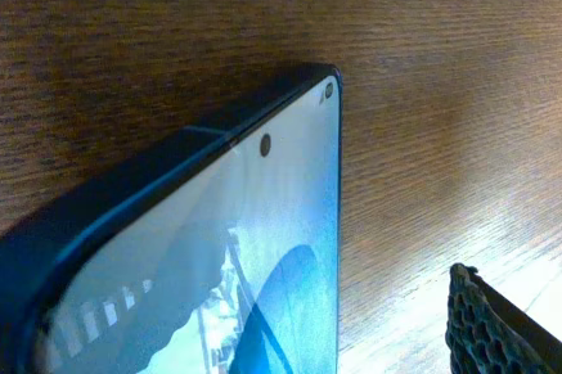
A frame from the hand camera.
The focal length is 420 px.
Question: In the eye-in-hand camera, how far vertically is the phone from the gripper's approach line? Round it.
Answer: Up: 3 centimeters.

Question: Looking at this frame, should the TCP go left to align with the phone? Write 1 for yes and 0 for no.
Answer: 1

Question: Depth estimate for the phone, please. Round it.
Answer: Roughly 6 centimeters.

